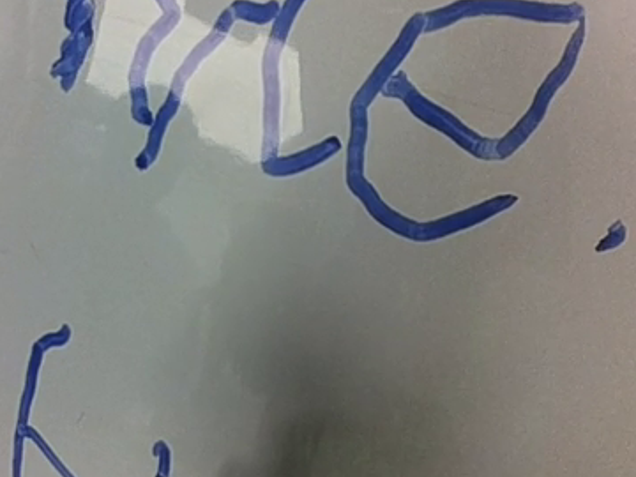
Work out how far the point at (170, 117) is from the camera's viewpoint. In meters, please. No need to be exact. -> 0.11 meters
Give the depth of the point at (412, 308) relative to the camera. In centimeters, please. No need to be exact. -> 12 centimeters
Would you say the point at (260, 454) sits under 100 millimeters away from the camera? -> no
